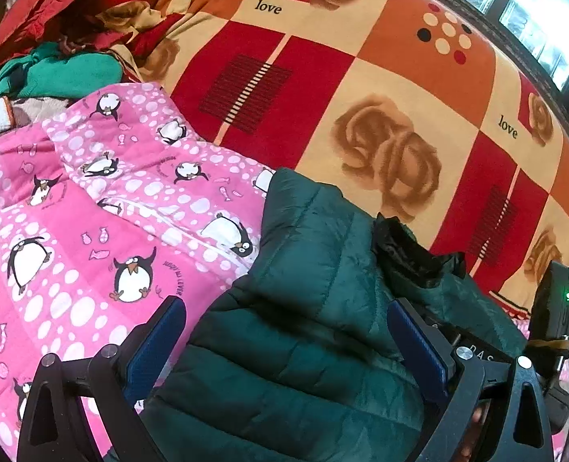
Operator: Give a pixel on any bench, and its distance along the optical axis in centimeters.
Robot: No bench in view, so I can't say.
Operator: Camera distance of point 234,84? No need to be exact.
Robot: It's roughly 37 cm from the lens.
Operator: Give the pixel coordinates of any blanket.
Robot: 391,90
